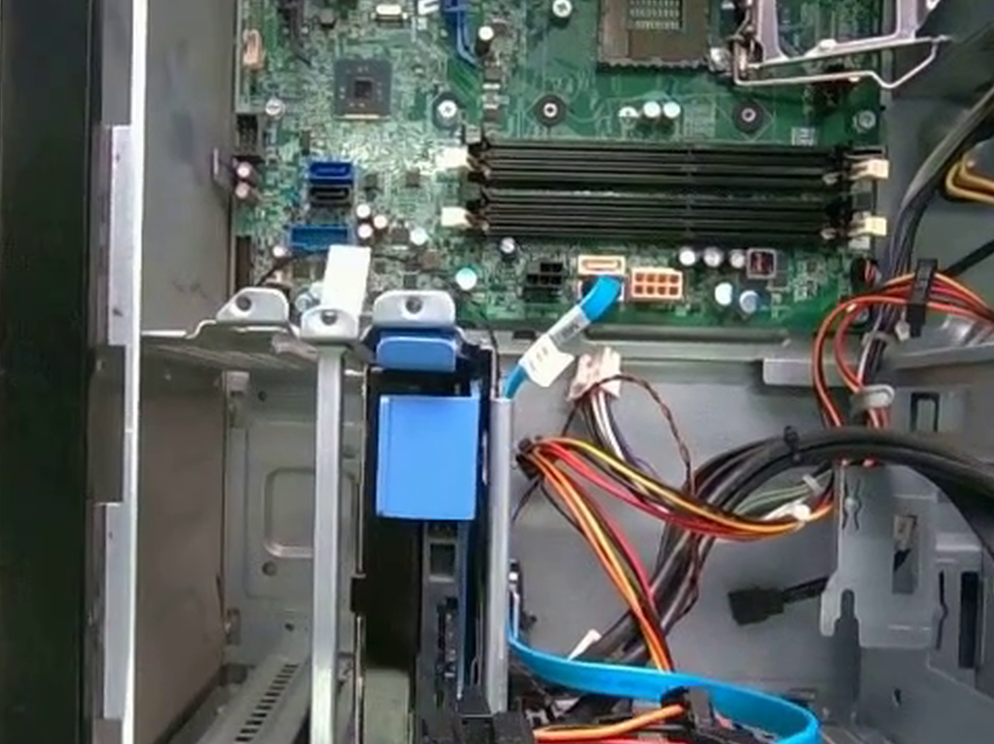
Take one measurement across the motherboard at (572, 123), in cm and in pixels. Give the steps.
True span ≈ 24.4 cm
Edge pixels: (238, 121), (880, 126)
Span in the image = √((880 - 238)² + (126 - 121)²) = 642 px
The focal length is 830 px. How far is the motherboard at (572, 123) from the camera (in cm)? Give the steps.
Depth = focal length · true span / span in the image = 830 · 24.4 / 642 = 31.5 cm
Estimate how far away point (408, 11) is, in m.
0.314
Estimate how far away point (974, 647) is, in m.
0.318
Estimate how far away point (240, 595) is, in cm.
33.3
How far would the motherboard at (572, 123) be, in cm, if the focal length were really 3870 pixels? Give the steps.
Depth = focal length · true span / span in the image = 3870 · 24.4 / 642 = 147.1 cm
